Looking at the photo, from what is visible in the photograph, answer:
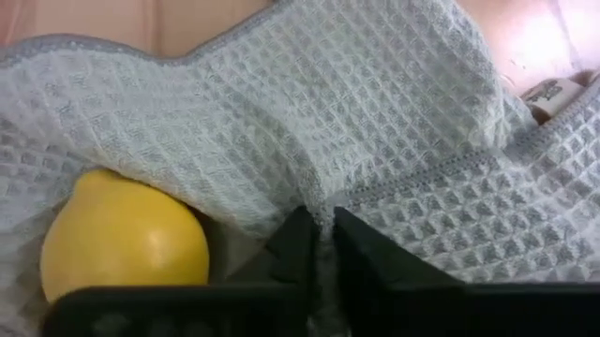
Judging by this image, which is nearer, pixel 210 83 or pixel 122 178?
pixel 122 178

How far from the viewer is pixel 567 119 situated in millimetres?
126

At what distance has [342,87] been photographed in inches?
5.08

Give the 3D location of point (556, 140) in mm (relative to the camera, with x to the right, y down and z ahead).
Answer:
(105, -11, 123)

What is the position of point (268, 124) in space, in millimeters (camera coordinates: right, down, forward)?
(-12, -17, 119)

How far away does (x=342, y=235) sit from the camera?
86 millimetres

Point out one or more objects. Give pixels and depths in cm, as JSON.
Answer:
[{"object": "grey cloth", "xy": [323, 211], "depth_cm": 10.1}, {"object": "yellow lemon", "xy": [123, 238], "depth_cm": 8.8}]

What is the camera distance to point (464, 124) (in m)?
0.121

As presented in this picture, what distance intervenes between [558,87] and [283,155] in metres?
0.134

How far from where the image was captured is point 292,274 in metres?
0.062

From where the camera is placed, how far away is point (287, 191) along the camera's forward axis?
11.1cm

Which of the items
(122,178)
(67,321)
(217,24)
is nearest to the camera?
(67,321)

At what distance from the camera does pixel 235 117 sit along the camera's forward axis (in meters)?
0.123

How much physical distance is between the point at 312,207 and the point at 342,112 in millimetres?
45

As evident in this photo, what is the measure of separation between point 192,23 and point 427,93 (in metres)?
0.117

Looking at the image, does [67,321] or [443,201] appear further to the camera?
[443,201]

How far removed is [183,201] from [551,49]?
20.0cm

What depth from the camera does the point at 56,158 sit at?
11.4 centimetres
